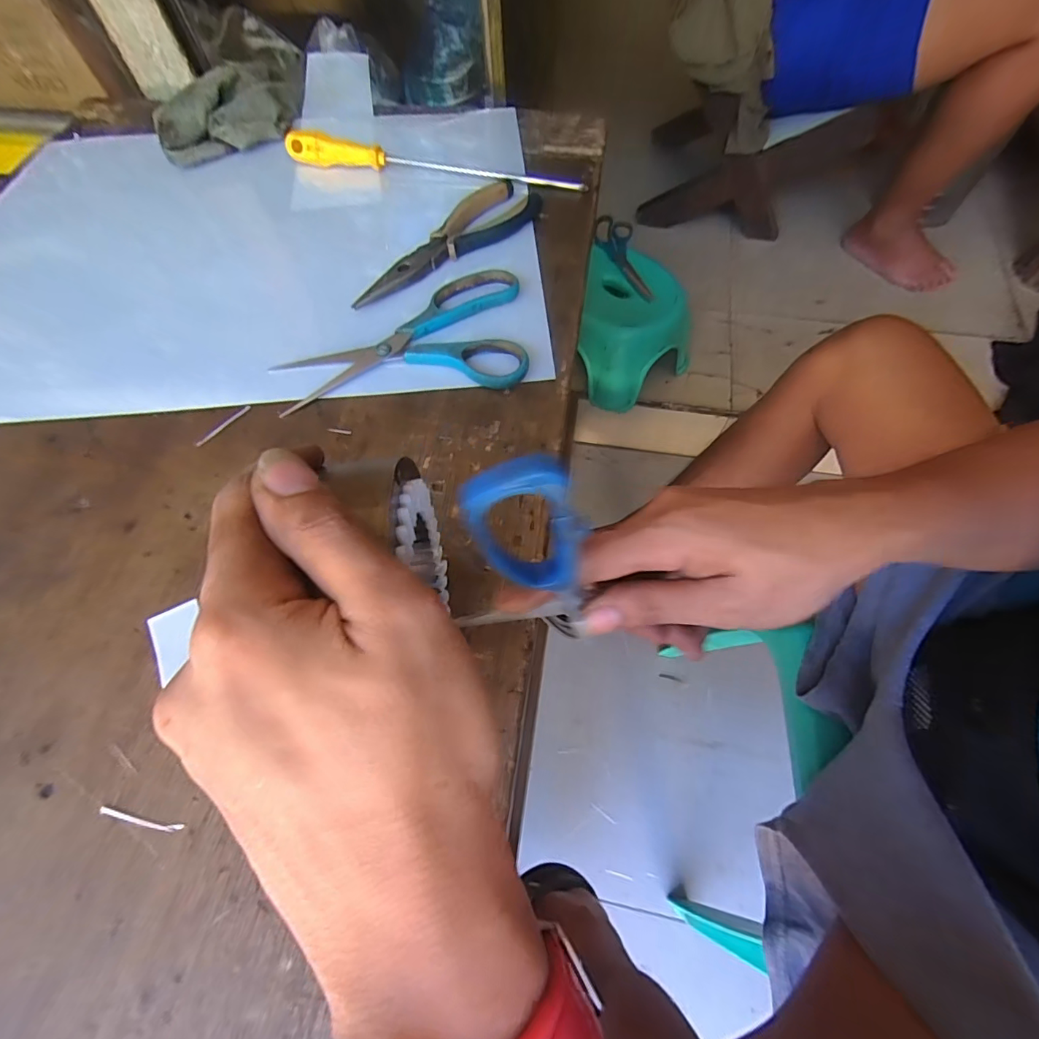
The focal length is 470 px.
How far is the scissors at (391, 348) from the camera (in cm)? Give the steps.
Opposite edges: (271, 371), (502, 341)
Physical size parallel to the image plane ≈ 17.8 cm
Apparent size = √((502 − 271)² + (371 − 341)²) = 233 px
Distance = focal length × physical size / apparent size = 470 × 17.8 / 233 = 35.9 cm
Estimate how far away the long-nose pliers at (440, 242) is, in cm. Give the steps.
Opposite edges: (354, 301), (542, 205)
Physical size parallel to the image plane ≈ 18.0 cm
Apparent size = √((542 − 354)² + (301 − 205)²) = 211 px
Distance = focal length × physical size / apparent size = 470 × 18.0 / 211 = 40.1 cm
